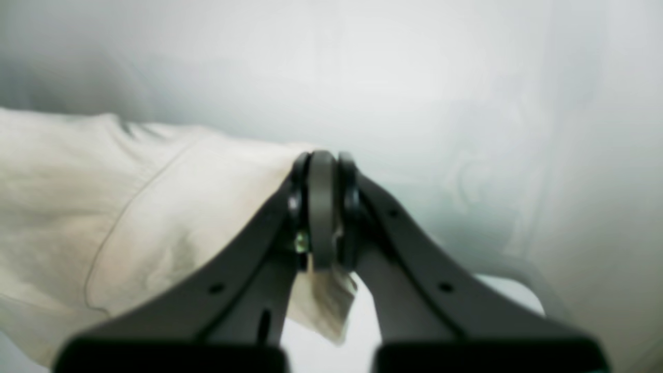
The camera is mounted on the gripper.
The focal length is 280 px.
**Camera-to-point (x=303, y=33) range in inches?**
19.0 inches.

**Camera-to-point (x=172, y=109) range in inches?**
24.0 inches.

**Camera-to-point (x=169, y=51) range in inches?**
21.2 inches.

